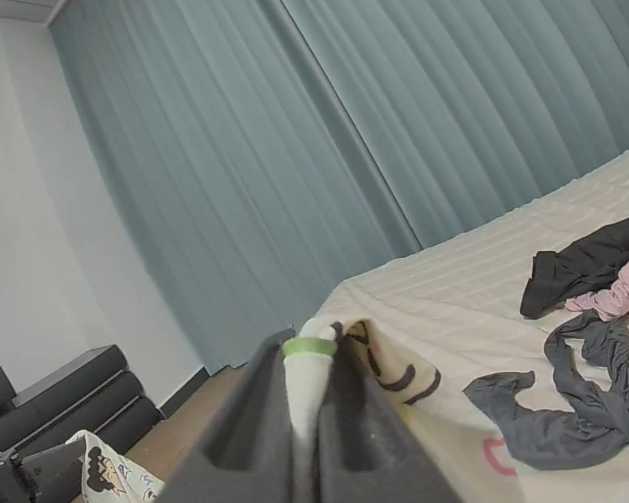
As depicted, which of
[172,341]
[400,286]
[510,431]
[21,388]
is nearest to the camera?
[510,431]

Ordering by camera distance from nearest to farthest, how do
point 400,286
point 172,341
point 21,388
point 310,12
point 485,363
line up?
point 485,363 → point 400,286 → point 310,12 → point 21,388 → point 172,341

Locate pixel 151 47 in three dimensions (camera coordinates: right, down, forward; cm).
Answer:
(-96.8, -114.7, 171.1)

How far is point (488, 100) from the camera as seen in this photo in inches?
51.01

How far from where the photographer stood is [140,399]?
6.591 ft

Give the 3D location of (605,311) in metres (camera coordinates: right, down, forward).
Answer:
(0.453, 0.122, 0.485)

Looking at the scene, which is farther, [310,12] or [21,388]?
[21,388]

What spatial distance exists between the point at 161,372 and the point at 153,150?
1.392 meters

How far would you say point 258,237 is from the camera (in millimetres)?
1913

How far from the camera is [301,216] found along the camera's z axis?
177.8cm

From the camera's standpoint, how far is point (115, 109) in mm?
1960

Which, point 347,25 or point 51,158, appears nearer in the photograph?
point 347,25

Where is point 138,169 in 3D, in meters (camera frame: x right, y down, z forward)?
(-1.115, -0.476, 2.049)

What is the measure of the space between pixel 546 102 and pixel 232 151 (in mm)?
1505

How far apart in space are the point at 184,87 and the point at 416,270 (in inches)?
59.89

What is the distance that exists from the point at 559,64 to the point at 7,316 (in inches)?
123.58

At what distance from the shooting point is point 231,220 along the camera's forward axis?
1.933 metres

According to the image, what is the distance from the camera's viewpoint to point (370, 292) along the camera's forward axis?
1.272m

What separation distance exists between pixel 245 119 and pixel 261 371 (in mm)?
1767

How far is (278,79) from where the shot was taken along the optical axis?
154.4cm

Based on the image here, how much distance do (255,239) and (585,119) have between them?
1.674m

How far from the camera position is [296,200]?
1751mm

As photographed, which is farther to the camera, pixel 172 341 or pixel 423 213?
pixel 172 341
